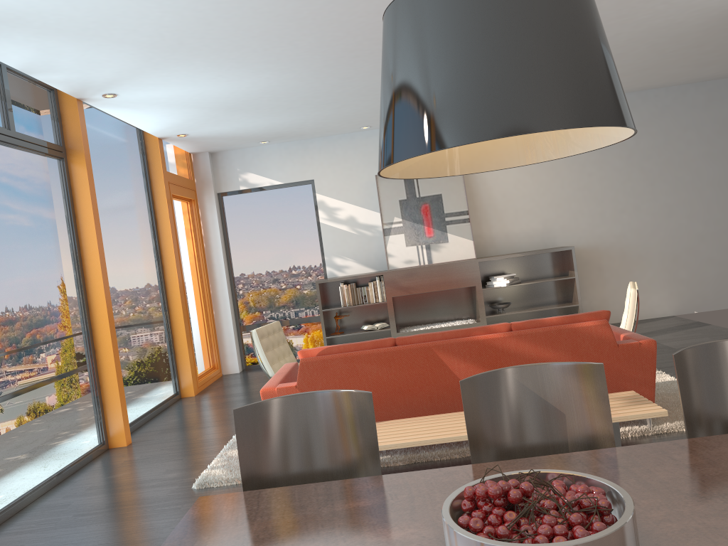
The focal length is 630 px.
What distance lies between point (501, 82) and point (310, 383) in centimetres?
323

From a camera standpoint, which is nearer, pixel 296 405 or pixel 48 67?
pixel 296 405

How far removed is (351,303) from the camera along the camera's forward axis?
830 centimetres

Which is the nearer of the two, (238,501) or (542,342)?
(238,501)

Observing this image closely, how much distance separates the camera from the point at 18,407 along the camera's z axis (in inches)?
178

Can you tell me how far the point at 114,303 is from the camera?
20.5ft

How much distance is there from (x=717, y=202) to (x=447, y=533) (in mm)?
8799

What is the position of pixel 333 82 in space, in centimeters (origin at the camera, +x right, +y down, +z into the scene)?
(-30, -183, 621)

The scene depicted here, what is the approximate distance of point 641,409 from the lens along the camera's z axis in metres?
3.53

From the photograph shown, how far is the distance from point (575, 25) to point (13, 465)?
4.62 meters

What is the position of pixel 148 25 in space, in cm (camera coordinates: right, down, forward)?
(-145, -163, 425)

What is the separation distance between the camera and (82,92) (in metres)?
5.46

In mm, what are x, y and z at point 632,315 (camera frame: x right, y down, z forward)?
(2283, 407, 5364)

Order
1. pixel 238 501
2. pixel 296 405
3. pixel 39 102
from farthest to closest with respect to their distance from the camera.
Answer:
pixel 39 102
pixel 296 405
pixel 238 501

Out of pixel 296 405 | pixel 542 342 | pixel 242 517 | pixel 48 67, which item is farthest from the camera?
pixel 48 67

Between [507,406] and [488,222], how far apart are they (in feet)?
22.6

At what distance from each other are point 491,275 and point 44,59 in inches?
237

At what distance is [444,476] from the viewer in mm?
1947

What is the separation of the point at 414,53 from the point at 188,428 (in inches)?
216

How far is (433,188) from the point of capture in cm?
868

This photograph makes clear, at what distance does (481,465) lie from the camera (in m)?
2.00

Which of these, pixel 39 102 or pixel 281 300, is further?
pixel 281 300

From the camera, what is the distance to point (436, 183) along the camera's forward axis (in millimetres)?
8685
